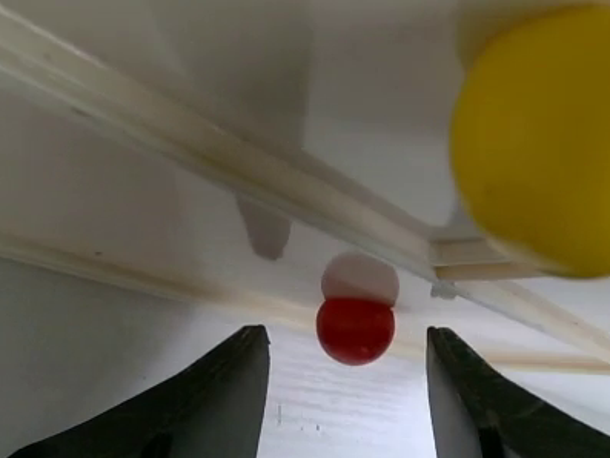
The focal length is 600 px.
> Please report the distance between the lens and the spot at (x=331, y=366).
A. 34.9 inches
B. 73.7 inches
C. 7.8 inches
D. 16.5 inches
C. 7.8 inches
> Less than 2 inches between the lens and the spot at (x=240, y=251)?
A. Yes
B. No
B. No
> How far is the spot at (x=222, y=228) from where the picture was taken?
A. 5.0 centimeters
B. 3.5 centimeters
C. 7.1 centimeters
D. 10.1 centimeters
D. 10.1 centimeters
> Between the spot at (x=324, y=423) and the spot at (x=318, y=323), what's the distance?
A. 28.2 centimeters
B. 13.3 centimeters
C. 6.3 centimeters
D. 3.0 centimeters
C. 6.3 centimeters
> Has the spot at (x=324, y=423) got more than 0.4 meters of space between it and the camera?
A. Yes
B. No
B. No
